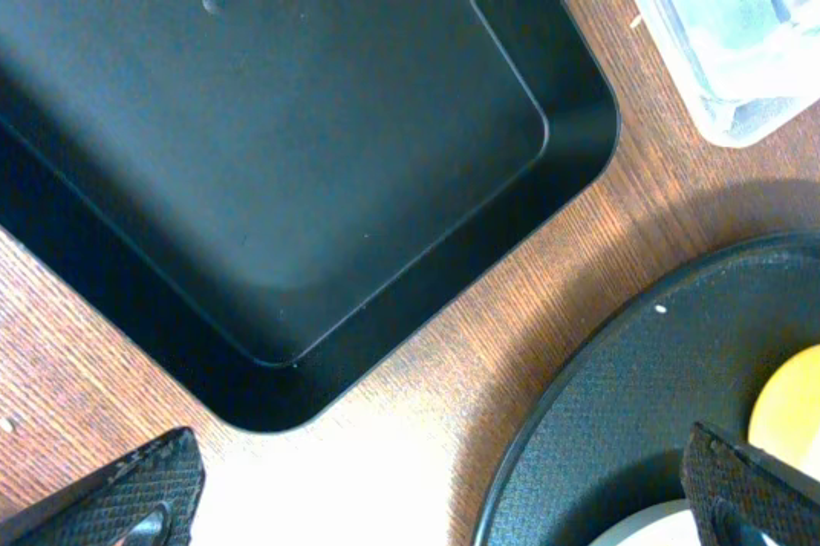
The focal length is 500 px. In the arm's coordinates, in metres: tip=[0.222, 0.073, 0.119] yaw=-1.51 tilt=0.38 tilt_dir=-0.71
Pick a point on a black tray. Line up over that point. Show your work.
Black tray: pixel (308, 153)
Going straight down, the gripper lands at: (364, 297)
Offset right in the picture ~ -0.021 m
Offset up in the picture ~ 0.061 m
Picture right, in the arm's axes = (cos(yaw), sin(yaw)) = (cos(-1.51), sin(-1.51)) = (0.061, -0.998)
Picture up, in the arm's axes = (-sin(yaw), cos(yaw)) = (0.998, 0.061)
Move = offset right * picture right + offset up * picture up = -0.021 * (0.061, -0.998) + 0.061 * (0.998, 0.061) = (0.060, 0.025) m
Goal = tip + move = (0.222, 0.073) + (0.060, 0.025) = (0.282, 0.098) m
Length of the move = sqrt(0.060**2 + 0.025**2) = 0.065 m
Lined up already (within 0.02 m)? 0.065 >= 0.02, so no
